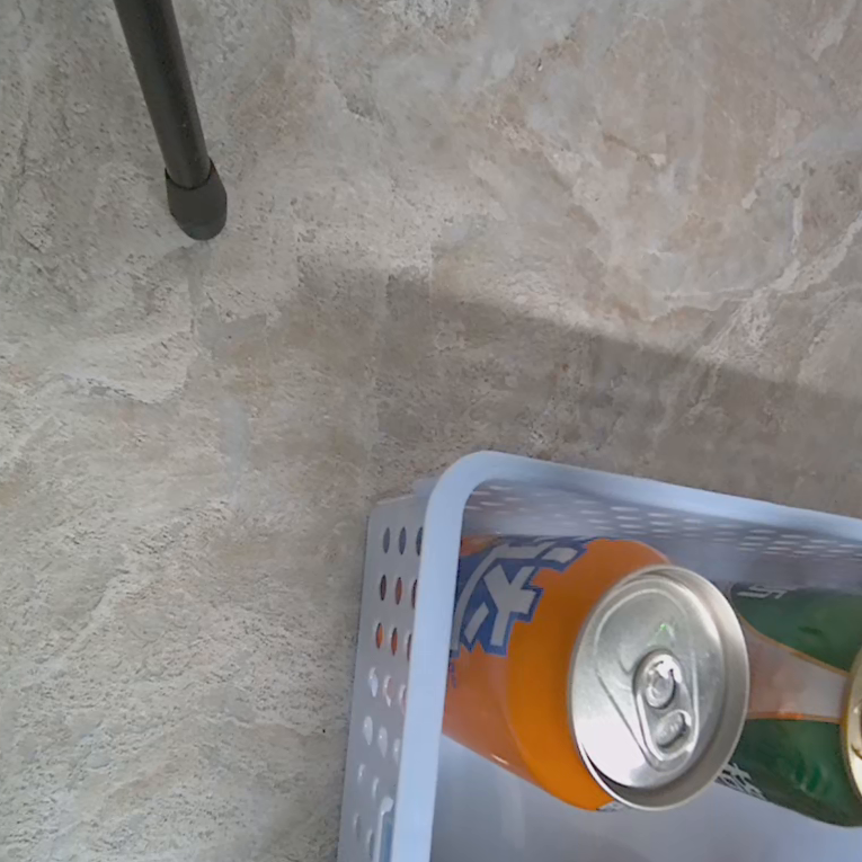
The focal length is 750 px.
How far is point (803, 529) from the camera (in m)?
0.244
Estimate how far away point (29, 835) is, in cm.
22.8
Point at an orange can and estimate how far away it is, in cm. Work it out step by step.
Position in the image: (600, 643)
Endpoints: (451, 661), (748, 686)
Span in the image = sqrt((748 - 451)^2 + (686 - 661)^2) = 298 px
Real span ≈ 7.4 cm
Depth = focal length * real span / span in the image = 750 * 7.4 / 298 = 18.6 cm
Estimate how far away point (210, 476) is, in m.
0.251
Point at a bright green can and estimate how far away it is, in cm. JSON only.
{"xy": [855, 737], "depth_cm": 20.3}
